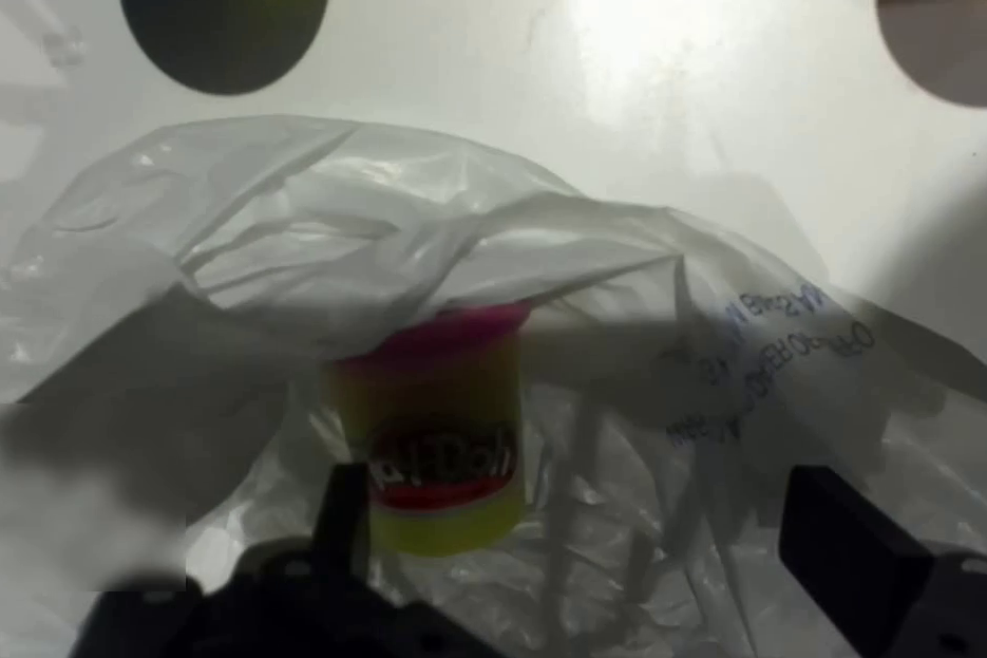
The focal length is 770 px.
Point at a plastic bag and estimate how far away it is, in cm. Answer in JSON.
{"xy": [164, 362], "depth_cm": 15.3}
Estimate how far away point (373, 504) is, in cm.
16.8
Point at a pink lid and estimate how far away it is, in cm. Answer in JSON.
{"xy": [459, 331], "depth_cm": 15.2}
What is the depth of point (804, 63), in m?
0.17
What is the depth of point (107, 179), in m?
0.17
